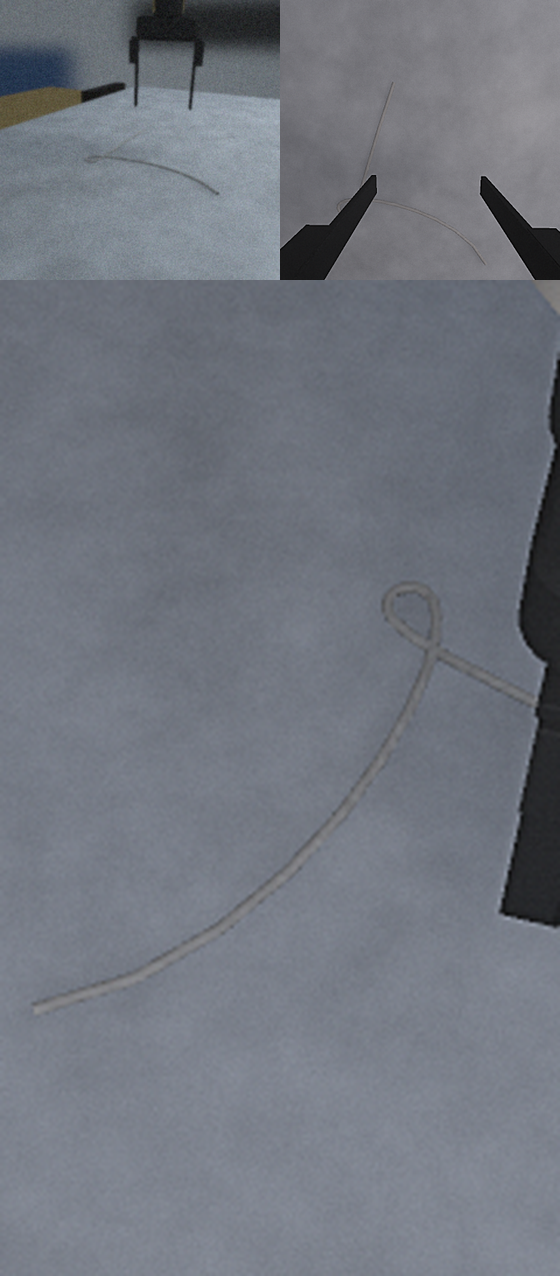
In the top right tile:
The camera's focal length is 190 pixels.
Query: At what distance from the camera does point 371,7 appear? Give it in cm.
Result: 23.4 centimetres
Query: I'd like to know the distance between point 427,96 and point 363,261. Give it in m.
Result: 0.270 metres
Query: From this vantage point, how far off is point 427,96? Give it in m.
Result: 0.247 metres
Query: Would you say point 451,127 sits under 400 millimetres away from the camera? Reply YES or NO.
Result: YES
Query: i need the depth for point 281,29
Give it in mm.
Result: 243 millimetres
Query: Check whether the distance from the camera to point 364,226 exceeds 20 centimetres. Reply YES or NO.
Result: YES
